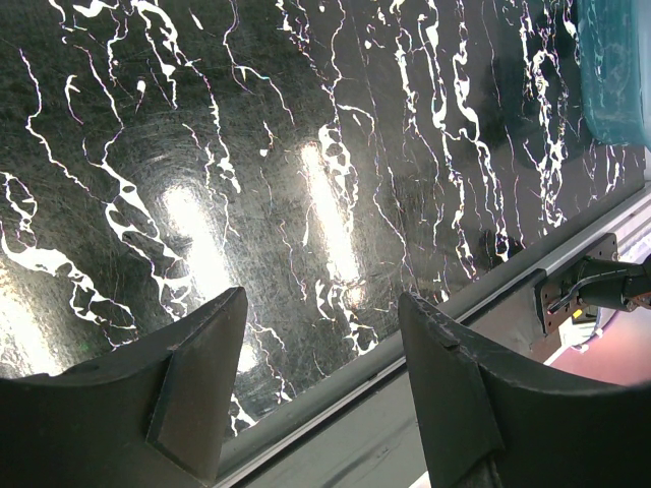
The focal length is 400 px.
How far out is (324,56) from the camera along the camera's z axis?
1.033 feet

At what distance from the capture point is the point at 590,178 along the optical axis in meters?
0.544

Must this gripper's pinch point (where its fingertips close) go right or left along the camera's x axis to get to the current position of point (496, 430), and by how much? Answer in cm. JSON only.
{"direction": "right", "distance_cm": 3.0}

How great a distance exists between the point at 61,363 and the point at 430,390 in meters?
0.235

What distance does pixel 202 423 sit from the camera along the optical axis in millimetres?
99

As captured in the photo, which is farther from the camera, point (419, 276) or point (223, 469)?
point (419, 276)

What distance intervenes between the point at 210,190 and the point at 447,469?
0.235 m

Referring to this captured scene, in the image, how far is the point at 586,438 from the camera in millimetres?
49

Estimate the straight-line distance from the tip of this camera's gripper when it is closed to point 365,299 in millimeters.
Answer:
213

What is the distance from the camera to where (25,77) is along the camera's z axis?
0.219 m

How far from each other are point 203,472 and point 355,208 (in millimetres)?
266

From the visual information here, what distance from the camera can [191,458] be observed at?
91 millimetres

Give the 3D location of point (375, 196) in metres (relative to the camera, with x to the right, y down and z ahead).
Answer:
(0.043, -0.045, 0.354)

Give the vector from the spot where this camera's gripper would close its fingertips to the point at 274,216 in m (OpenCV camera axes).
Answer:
(-0.039, -0.044, 0.155)

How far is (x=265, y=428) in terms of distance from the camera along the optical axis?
319 millimetres

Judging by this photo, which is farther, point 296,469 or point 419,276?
point 419,276

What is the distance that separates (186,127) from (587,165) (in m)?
0.526

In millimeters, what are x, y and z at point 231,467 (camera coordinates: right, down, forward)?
(-75, 172, 308)

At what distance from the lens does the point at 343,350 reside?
350 mm

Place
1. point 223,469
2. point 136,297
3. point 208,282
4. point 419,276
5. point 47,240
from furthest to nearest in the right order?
point 419,276, point 223,469, point 208,282, point 136,297, point 47,240

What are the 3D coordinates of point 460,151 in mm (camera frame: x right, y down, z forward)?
(136, -98, 405)

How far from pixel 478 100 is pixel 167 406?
1.405ft

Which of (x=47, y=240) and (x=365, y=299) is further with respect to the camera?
(x=365, y=299)

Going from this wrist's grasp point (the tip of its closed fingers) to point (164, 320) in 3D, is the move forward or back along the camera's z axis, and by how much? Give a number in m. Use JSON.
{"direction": "forward", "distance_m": 0.120}

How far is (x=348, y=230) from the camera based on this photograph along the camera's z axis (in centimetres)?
34.1

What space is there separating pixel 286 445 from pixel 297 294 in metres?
0.130

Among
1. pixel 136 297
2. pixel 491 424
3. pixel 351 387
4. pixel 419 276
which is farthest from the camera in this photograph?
pixel 419 276
